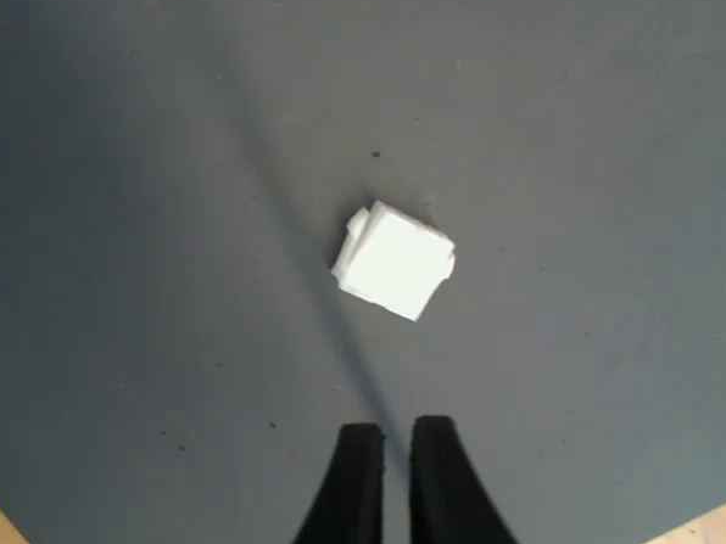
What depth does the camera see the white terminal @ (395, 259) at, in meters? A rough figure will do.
0.19 meters

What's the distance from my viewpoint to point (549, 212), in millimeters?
211 millimeters

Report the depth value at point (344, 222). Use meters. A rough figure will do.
0.20 meters

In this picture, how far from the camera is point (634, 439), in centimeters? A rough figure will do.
26 centimeters

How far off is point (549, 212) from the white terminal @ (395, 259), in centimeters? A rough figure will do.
5 centimeters

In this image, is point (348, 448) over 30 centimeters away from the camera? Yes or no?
No

